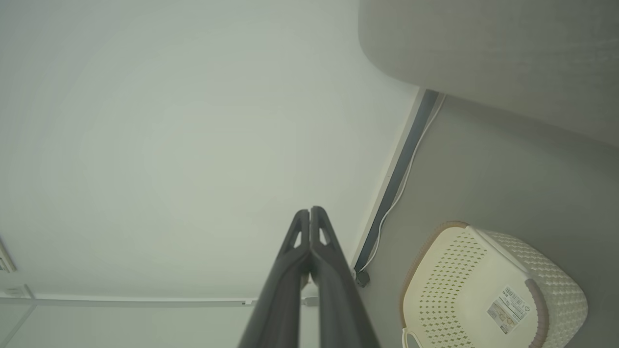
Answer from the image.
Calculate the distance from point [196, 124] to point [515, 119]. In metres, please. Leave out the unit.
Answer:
0.736
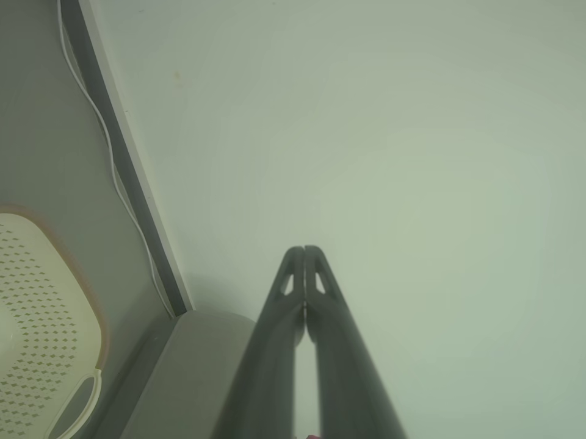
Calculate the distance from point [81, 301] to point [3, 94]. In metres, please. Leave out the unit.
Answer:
0.367
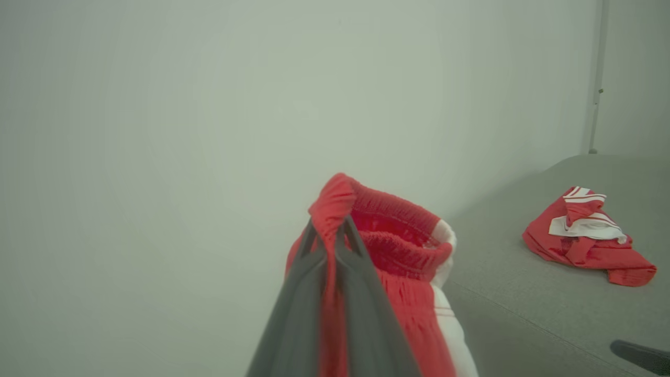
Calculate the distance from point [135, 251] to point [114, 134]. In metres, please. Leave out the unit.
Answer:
0.207
